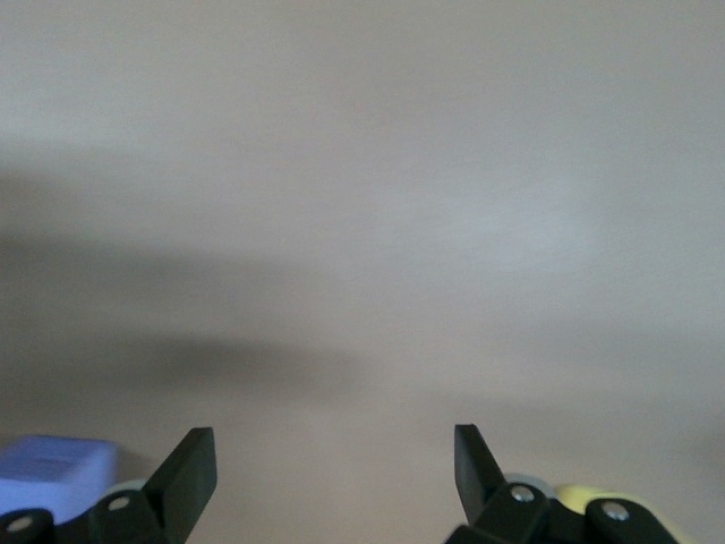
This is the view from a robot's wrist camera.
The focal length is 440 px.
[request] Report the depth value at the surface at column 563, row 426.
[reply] Looks like 34.4 cm.
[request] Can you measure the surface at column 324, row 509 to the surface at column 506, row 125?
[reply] It's about 32.2 cm.
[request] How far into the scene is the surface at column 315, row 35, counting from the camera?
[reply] Approximately 31.0 cm.
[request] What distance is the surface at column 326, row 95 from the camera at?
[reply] It's roughly 31.4 cm from the lens.
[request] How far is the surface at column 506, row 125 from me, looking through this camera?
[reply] 32.4 cm or so.
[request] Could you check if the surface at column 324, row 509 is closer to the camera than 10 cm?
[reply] nope
